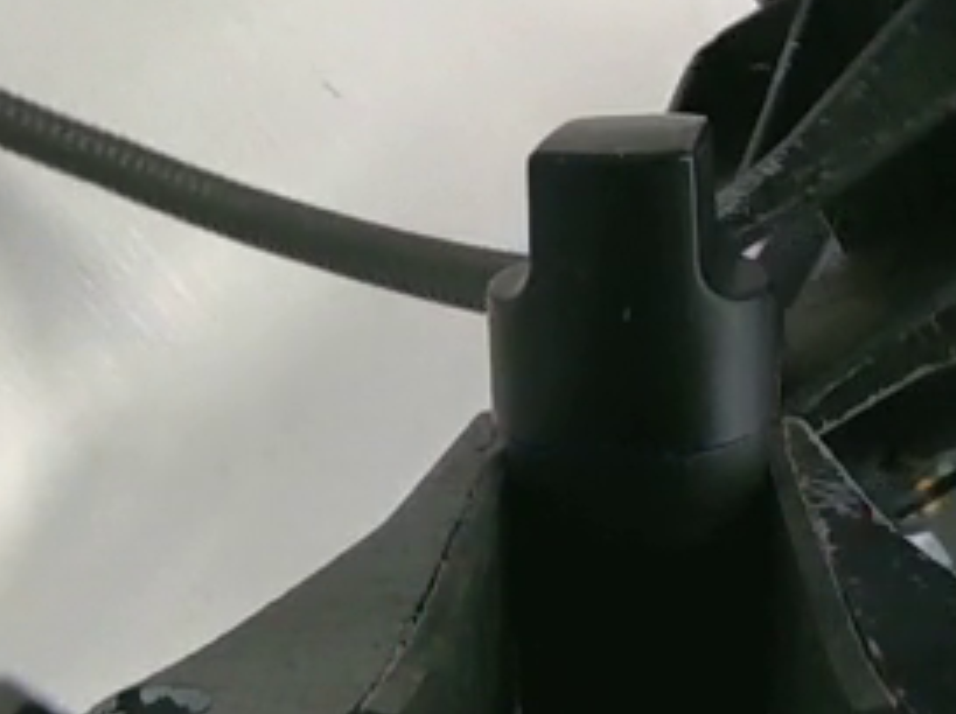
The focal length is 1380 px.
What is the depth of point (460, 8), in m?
0.51
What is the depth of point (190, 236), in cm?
38.4
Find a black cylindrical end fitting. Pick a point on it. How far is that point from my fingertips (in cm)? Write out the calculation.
Where the fingertips would meet: at (644, 446), depth ≈ 14.9 cm
Black cylindrical end fitting: at (632, 334), depth ≈ 11.0 cm
Forward = object depth - fingertip depth = 11.0 - 14.9 = -3.9 cm
Right of the fingertips ≈ -0.1 cm
Down from the fingertips ≈ -1.3 cm
Distance = sqrt(forward^2 + right^2 + down^2) = sqrt((-3.9)^2 + (-0.1)^2 + (-1.3)^2) = 4.1 cm
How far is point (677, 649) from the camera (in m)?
0.12
